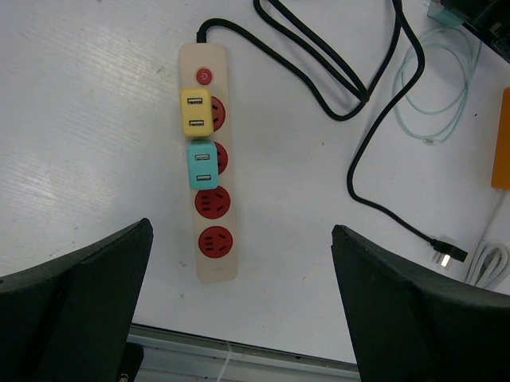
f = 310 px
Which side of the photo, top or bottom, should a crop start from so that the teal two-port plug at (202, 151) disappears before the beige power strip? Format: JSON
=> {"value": "bottom"}
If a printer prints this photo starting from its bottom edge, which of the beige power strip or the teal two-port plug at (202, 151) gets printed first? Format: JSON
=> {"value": "the teal two-port plug"}
